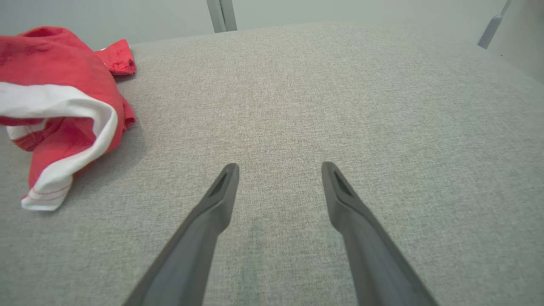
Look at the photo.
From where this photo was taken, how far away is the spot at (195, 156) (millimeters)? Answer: It's about 166 millimeters away.
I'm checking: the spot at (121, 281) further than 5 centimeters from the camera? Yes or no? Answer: yes
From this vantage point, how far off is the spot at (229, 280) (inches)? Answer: It's roughly 4.6 inches from the lens.
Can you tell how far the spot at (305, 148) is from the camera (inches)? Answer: Approximately 6.5 inches.
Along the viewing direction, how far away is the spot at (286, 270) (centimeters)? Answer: Estimated at 11.7 centimeters.
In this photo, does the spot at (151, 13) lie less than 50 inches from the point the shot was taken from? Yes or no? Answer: yes
